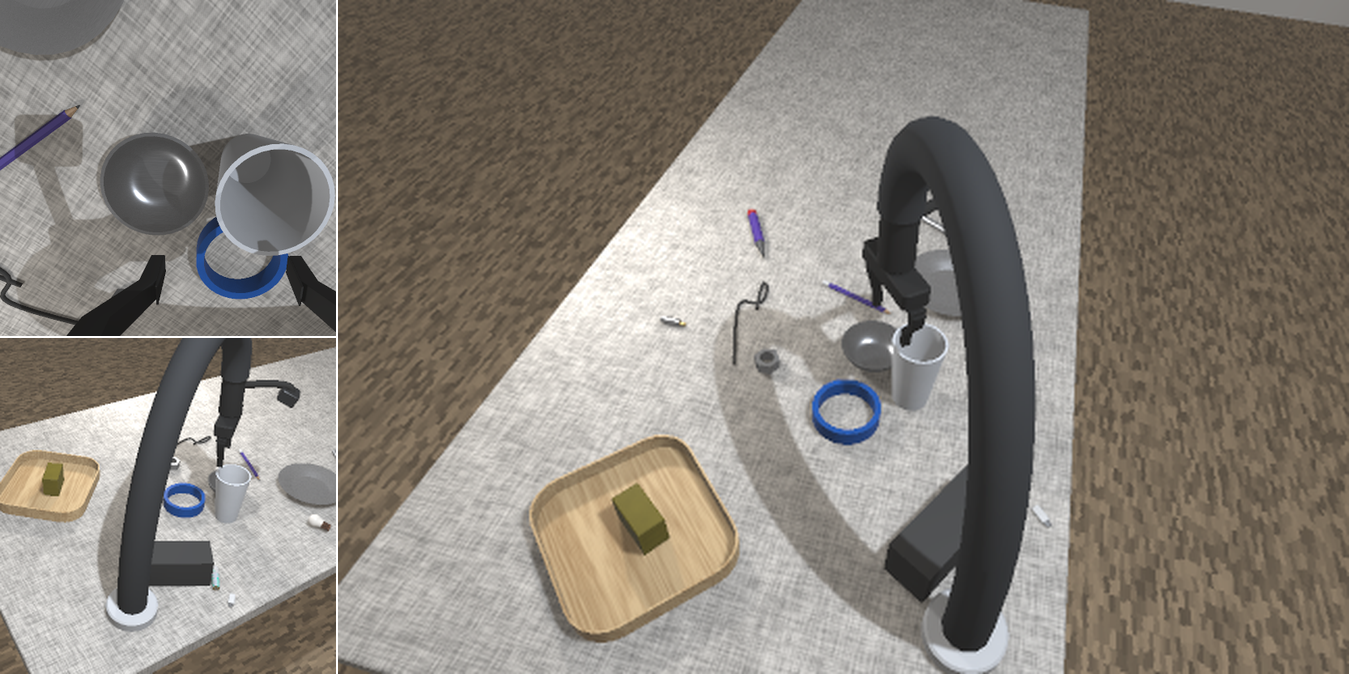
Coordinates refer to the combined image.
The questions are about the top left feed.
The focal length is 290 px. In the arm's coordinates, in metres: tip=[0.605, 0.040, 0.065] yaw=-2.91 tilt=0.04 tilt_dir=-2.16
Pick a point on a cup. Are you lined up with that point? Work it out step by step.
Cup: pixel (272, 195)
Where the gripper would land: (215, 189)
Error right in the picture ≈ 0.045 m
Error up in the picture ≈ 0.010 m (as if seen from straight overhead; perspective puts the point's pixel below the landing spot)
Picture right, in the arm's axes = (cos(yaw), sin(yaw)) = (cos(-2.91), sin(-2.91)) = (-0.973, -0.230)
Picture up, in the arm's axes = (-sin(yaw), cos(yaw)) = (0.230, -0.973)
Move = error right × picture right + error up × picture up = 0.045 × (-0.973, -0.230) + 0.010 × (0.230, -0.973) = (-0.041, -0.020) m
Target = tip + move = (0.605, 0.040) + (-0.041, -0.020) = (0.564, 0.020) m
Length of the move = √((-0.041)² + (-0.020)²) = 0.046 m
Lined up (within 0.02 m)? 0.046 ≥ 0.02, so no
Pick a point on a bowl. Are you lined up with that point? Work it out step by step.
Bowl: pixel (154, 184)
Where the gripper would land: (215, 189)
Error right in the picture ≈ -0.059 m
Error up in the picture ≈ 0.007 m
Picture right, in the arm's axes = (cos(yaw), sin(yaw)) = (cos(-2.91), sin(-2.91)) = (-0.973, -0.230)
Picture up, in the arm's axes = (-sin(yaw), cos(yaw)) = (0.230, -0.973)
Move = error right × picture right + error up × picture up = -0.059 × (-0.973, -0.230) + 0.007 × (0.230, -0.973) = (0.059, 0.007) m
Target = tip + move = (0.605, 0.040) + (0.059, 0.007) = (0.664, 0.047) m
Length of the move = √(0.059² + 0.007²) = 0.059 m
Lined up (within 0.02 m)? 0.059 ≥ 0.02, so no
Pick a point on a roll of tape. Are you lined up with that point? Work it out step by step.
Roll of tape: pixel (236, 284)
Where the gripper would land: (215, 189)
Error right in the picture ≈ 0.023 m
Error up in the picture ≈ -0.105 m
Picture right, in the arm's axes = (cos(yaw), sin(yaw)) = (cos(-2.91), sin(-2.91)) = (-0.973, -0.230)
Picture up, in the arm's axes = (-sin(yaw), cos(yaw)) = (0.230, -0.973)
Move = error right × picture right + error up × picture up = 0.023 × (-0.973, -0.230) + (-0.105) × (0.230, -0.973) = (-0.047, 0.097) m
Target = tip + move = (0.605, 0.040) + (-0.047, 0.097) = (0.558, 0.137) m
Length of the move = √((-0.047)² + 0.097²) = 0.108 m
Lined up (within 0.02 m)? 0.108 ≥ 0.02, so no
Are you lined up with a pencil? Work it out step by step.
Pencil: pixel (24, 146)
Where the gripper would land: (215, 189)
Error right in the picture ≈ -0.171 m
Error up in the picture ≈ 0.045 m
Picture right, in the arm's axes = (cos(yaw), sin(yaw)) = (cos(-2.91), sin(-2.91)) = (-0.973, -0.230)
Picture up, in the arm's axes = (-sin(yaw), cos(yaw)) = (0.230, -0.973)
Move = error right × picture right + error up × picture up = -0.171 × (-0.973, -0.230) + 0.045 × (0.230, -0.973) = (0.177, -0.004) m
Target = tip + move = (0.605, 0.040) + (0.177, -0.004) = (0.782, 0.036) m
Length of the move = √(0.177² + (-0.004)²) = 0.177 m
Lined up (within 0.02 m)? 0.177 ≥ 0.02, so no
